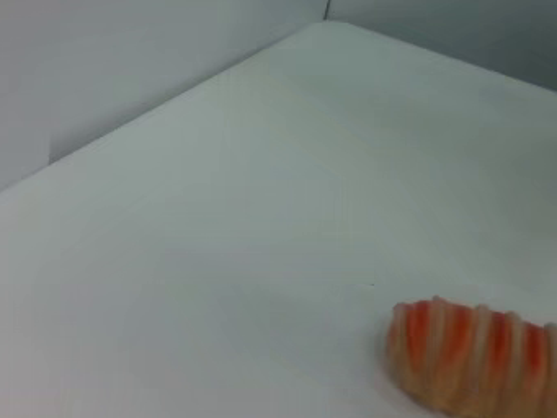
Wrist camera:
Query: For this image, determine the depth of the spot at pixel <338, 160>.
Result: Roughly 25.5 inches
Query: What's the distance from my viewpoint to the spot at pixel <374, 317>?
Result: Roughly 20.0 inches
Query: How far back from the lens is the spot at pixel <399, 105>?
Result: Roughly 29.3 inches
